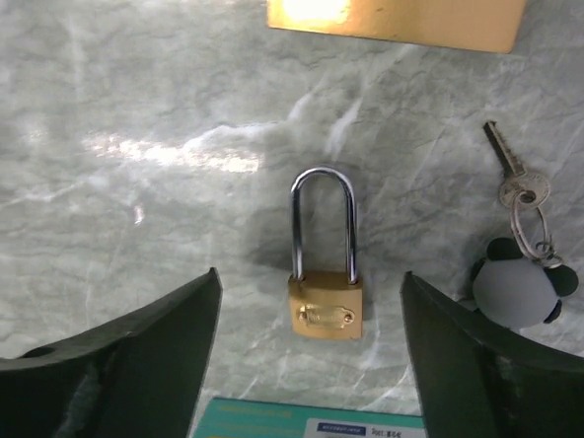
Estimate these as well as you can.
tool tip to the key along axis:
1.6 cm
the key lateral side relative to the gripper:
Right
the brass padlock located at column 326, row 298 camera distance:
15.4 cm
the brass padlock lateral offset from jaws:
Right 0.7 cm
